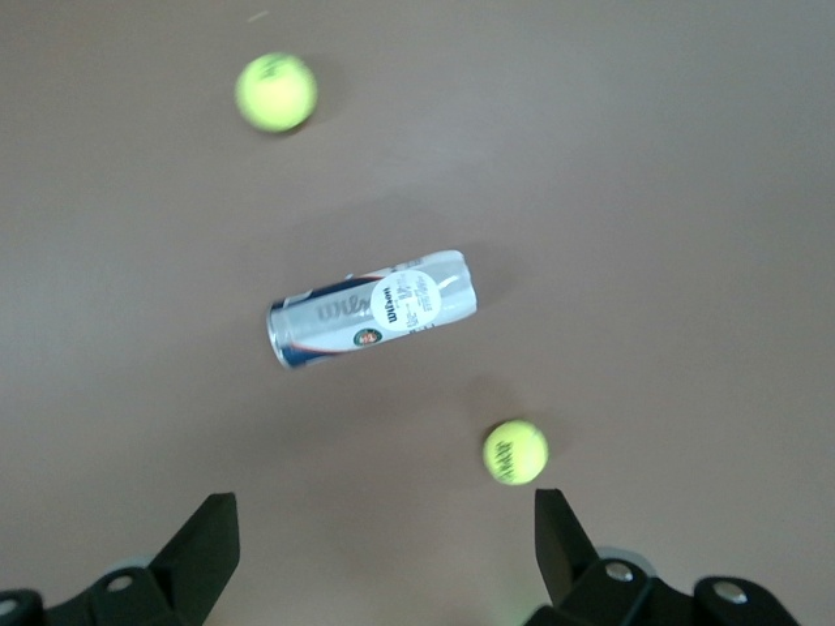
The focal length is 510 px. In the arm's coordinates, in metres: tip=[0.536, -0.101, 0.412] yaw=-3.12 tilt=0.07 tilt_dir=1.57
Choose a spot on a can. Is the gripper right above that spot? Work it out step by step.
Can: pixel (422, 294)
Going straight down, the gripper lands at: (406, 311)
Gap right in the image ≈ 0.015 m
Gap up in the image ≈ 0.017 m
Image right, in the arm's axes = (cos(yaw), sin(yaw)) = (cos(-3.12), sin(-3.12)) = (-1.000, -0.022)
Image up, in the arm's axes = (-sin(yaw), cos(yaw)) = (0.022, -1.000)
Move = gap right × image right + gap up × image up = 0.015 × (-1.000, -0.022) + 0.017 × (0.022, -1.000) = (-0.015, -0.017) m
Goal = tip + move = (0.536, -0.101) + (-0.015, -0.017) = (0.521, -0.118) m
Distance to move = √((-0.015)² + (-0.017)²) = 0.023 m
Lined up (within 0.02 m)? 0.023 ≥ 0.02, so no
